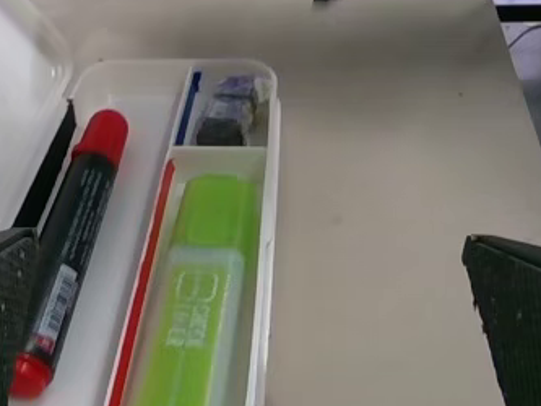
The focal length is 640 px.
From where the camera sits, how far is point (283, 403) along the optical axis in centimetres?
18.5

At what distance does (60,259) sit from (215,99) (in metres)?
0.10

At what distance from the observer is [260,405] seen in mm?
180

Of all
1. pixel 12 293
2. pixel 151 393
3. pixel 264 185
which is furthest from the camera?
pixel 264 185

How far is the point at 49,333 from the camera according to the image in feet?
0.61

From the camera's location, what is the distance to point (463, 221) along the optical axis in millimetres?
235

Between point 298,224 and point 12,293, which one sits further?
point 298,224

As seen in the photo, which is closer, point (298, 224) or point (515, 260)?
point (515, 260)

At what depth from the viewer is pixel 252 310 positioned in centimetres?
19.9

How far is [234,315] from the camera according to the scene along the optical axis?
19.5 centimetres

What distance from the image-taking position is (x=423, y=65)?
305 millimetres

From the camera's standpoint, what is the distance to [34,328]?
0.18 metres

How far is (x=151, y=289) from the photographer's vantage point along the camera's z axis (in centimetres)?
20.6

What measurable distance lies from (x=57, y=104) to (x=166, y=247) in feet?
0.30

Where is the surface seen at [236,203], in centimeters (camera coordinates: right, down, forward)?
(-1.2, 0.0, 22.3)

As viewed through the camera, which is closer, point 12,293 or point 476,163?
point 12,293

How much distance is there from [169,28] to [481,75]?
15.4cm

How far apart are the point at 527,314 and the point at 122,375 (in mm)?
129

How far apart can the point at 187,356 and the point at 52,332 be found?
0.04 m

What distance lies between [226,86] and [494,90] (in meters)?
0.12

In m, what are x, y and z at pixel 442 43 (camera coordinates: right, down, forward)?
(0.082, -0.077, 0.318)

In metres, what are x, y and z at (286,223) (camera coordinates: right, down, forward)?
(0.005, 0.007, 0.236)

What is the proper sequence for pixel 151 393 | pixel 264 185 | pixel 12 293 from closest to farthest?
pixel 12 293, pixel 151 393, pixel 264 185
